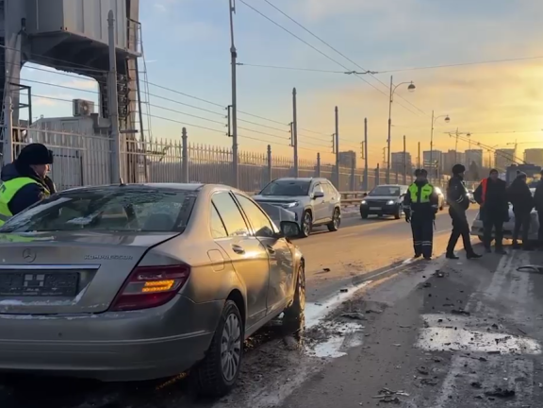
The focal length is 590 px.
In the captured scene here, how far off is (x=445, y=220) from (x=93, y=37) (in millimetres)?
15845

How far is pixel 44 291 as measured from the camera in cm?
351

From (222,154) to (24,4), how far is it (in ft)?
26.4

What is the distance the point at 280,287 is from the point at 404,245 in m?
9.53

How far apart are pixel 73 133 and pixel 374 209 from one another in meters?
14.2

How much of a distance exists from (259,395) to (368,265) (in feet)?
22.4

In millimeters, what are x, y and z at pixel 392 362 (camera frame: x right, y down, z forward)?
(1025, 1336, 4925)

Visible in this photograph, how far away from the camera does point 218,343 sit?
3.95m

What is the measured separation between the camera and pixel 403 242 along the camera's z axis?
49.4 ft

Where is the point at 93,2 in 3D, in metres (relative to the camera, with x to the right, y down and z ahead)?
(-5.96, -6.77, 20.11)

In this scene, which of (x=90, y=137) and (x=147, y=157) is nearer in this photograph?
(x=90, y=137)

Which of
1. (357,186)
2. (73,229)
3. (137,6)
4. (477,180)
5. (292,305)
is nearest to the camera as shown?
(73,229)

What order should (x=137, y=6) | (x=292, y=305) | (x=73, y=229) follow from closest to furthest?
(x=73, y=229) < (x=292, y=305) < (x=137, y=6)

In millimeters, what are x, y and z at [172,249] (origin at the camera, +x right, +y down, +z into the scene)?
(-612, 282, 3665)

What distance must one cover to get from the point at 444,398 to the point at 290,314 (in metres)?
2.22

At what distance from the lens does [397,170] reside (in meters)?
49.5

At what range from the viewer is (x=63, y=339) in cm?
343

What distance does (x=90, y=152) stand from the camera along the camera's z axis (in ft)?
50.7

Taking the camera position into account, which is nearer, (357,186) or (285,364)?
(285,364)

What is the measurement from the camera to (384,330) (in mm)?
6025

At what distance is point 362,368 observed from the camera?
15.6 ft

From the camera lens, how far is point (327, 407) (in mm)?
3931

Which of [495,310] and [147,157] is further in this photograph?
[147,157]
